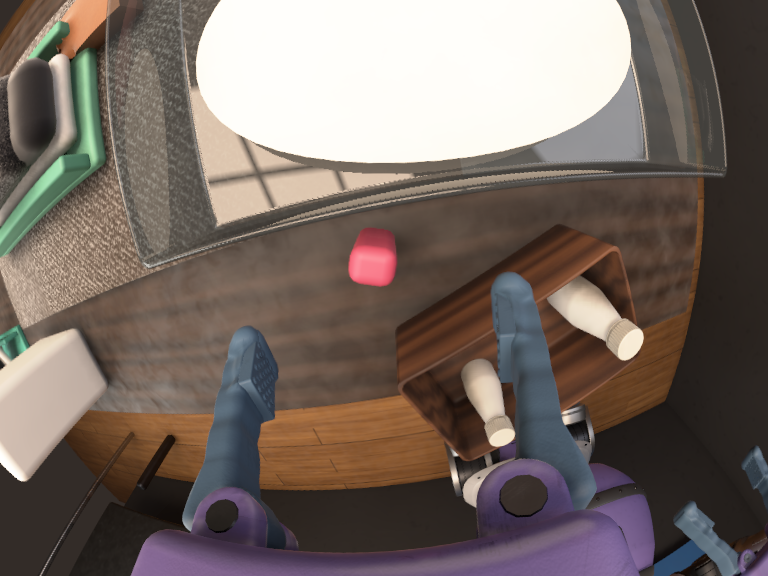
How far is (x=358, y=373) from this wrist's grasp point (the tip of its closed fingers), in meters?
0.243

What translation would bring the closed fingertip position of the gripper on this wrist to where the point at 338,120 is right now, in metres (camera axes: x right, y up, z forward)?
(-0.033, 0.152, 0.087)

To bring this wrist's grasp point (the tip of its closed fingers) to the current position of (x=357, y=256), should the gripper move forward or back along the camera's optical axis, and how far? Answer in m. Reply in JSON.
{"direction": "forward", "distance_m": 0.082}

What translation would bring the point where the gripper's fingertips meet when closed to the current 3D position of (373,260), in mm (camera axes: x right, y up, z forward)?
(-4, 37, 82)

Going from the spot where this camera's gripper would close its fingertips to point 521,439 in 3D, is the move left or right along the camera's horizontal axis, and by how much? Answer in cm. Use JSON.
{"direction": "right", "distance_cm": 3.5}

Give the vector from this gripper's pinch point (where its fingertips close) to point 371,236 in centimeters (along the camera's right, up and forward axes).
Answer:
(-0.7, 5.9, 11.5)

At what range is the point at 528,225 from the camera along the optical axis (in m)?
0.293

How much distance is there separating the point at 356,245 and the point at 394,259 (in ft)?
0.100

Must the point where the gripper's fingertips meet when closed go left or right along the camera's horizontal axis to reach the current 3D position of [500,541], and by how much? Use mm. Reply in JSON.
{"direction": "right", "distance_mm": 20}

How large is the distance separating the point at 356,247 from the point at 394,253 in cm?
2.8

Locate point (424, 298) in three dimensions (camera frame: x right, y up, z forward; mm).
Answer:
(43, -11, 324)

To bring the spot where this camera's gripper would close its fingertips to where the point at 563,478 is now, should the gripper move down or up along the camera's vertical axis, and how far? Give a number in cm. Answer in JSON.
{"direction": "down", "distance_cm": 1.9}

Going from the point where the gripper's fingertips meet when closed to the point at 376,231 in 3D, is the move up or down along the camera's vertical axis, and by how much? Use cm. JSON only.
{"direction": "up", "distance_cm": 6.8}

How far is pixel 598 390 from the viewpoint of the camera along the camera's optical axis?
1.330 m

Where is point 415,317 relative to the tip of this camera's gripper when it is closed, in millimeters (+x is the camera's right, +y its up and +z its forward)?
(36, -13, 187)

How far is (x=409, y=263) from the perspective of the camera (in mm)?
310

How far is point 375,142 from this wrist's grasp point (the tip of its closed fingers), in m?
0.163

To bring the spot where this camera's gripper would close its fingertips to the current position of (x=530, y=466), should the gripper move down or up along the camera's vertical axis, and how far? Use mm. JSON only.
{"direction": "down", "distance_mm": 18}

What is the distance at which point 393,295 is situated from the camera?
12.72 inches

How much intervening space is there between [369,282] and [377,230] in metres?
0.072
